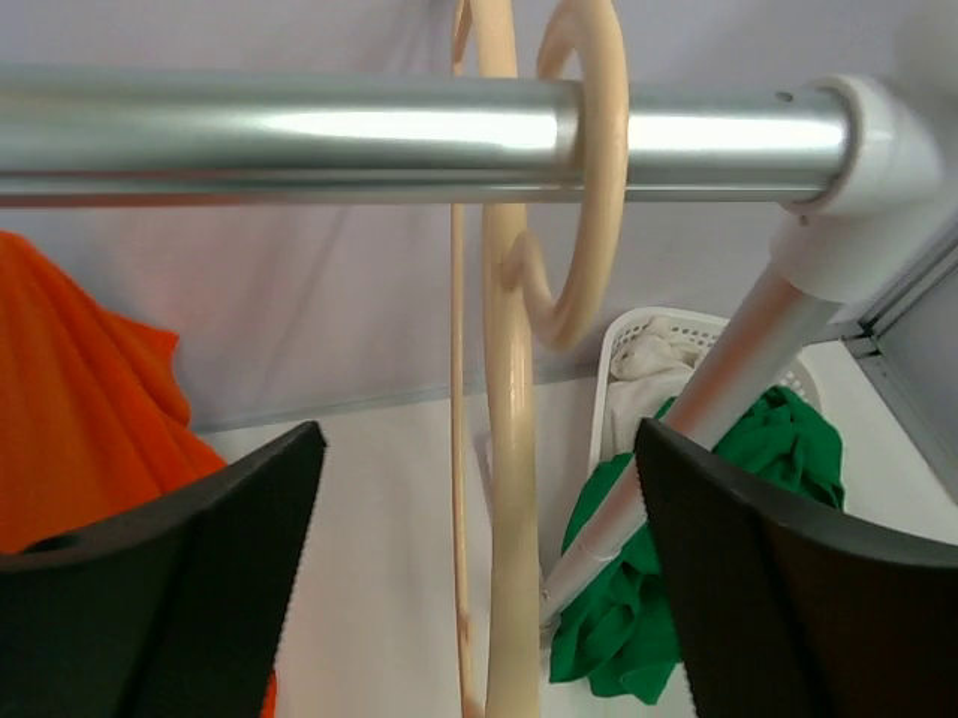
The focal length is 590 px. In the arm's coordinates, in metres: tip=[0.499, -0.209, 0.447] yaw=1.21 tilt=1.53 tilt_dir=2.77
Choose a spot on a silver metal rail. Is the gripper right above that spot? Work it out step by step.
Silver metal rail: at (101, 138)
Where the gripper would land: (476, 432)
Error right in the picture ≈ -0.057 m
Error up in the picture ≈ -0.007 m (measured in the arm's xy plane; from this camera angle, the point appears above the landing spot)
Picture right, in the arm's axes = (cos(yaw), sin(yaw)) = (cos(1.21), sin(1.21)) = (0.353, 0.936)
Picture up, in the arm's axes = (-sin(yaw), cos(yaw)) = (-0.936, 0.353)
Move = error right × picture right + error up × picture up = -0.057 × (0.353, 0.936) + (-0.007) × (-0.936, 0.353) = (-0.014, -0.056) m
New position = tip + move = (0.499, -0.209) + (-0.014, -0.056) = (0.485, -0.265) m
Distance to move = √((-0.014)² + (-0.056)²) = 0.058 m
Lined up (within 0.02 m)? 0.058 ≥ 0.02, so no
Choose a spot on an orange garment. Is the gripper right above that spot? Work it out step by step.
Orange garment: at (98, 440)
Where the gripper would land: (476, 432)
Error right in the picture ≈ -0.212 m
Error up in the picture ≈ 0.101 m
Picture right, in the arm's axes = (cos(yaw), sin(yaw)) = (cos(1.21), sin(1.21)) = (0.353, 0.936)
Picture up, in the arm's axes = (-sin(yaw), cos(yaw)) = (-0.936, 0.353)
Move = error right × picture right + error up × picture up = -0.212 × (0.353, 0.936) + 0.101 × (-0.936, 0.353) = (-0.169, -0.163) m
New position = tip + move = (0.499, -0.209) + (-0.169, -0.163) = (0.330, -0.372) m
Distance to move = √((-0.169)² + (-0.163)²) = 0.235 m
Lined up (within 0.02 m)? 0.235 ≥ 0.02, so no
